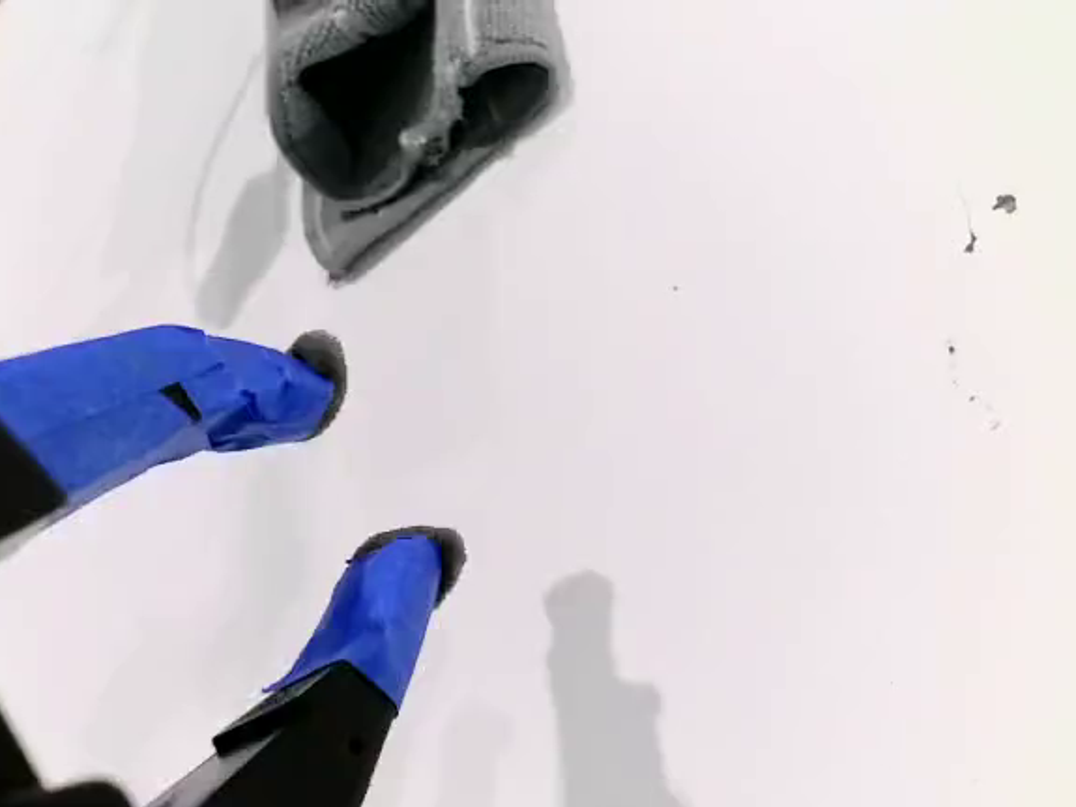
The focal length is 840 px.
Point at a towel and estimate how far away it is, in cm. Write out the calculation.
Position in the image: (414, 103)
Endpoints: (276, 141), (517, 141)
Size in pixels = 517 - 276 = 241 px
Real size ≈ 7.6 cm
Depth = focal length · real size / size in pixels = 840 · 7.6 / 241 = 26.5 cm
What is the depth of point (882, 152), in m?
0.176
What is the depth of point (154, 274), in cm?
39.7
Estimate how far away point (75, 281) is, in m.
0.460
